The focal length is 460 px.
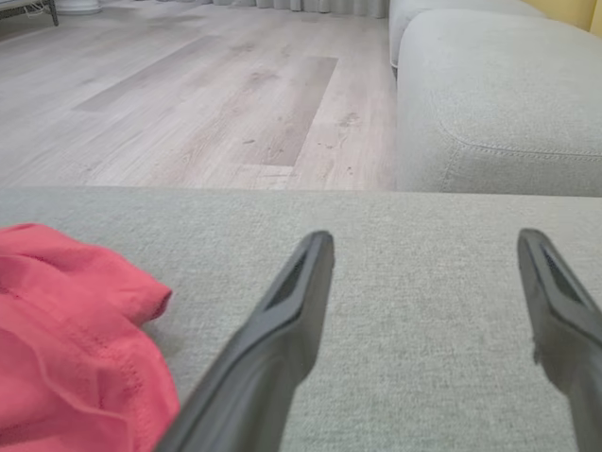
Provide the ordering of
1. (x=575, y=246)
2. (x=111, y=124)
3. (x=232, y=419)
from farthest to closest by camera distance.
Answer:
1. (x=111, y=124)
2. (x=575, y=246)
3. (x=232, y=419)

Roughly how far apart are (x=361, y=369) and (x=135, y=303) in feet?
0.309

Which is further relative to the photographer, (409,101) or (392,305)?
(409,101)

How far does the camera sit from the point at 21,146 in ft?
4.448

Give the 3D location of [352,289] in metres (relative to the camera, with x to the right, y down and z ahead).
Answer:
(0.026, 0.032, 0.237)

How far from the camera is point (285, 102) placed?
64.35 inches

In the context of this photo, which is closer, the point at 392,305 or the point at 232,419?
the point at 232,419

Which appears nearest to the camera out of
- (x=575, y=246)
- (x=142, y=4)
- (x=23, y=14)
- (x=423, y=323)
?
(x=423, y=323)

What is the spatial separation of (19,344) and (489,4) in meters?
1.801

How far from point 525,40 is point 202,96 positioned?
3.723 feet

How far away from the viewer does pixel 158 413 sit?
0.576 feet

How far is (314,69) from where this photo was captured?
200.4 centimetres

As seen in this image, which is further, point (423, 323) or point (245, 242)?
point (245, 242)

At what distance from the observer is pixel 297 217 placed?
0.316 meters

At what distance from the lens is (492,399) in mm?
172

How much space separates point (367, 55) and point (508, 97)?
179.0 centimetres

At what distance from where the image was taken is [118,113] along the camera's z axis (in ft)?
5.079

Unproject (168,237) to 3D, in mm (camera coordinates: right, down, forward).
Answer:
(-75, 7, 301)

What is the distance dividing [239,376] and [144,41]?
259.7 centimetres

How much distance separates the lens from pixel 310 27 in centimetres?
283.8

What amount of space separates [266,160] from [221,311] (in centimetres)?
103.7

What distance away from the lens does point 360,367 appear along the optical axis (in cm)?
19.3

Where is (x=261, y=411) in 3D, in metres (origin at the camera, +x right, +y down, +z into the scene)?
(-0.005, 0.026, 0.069)
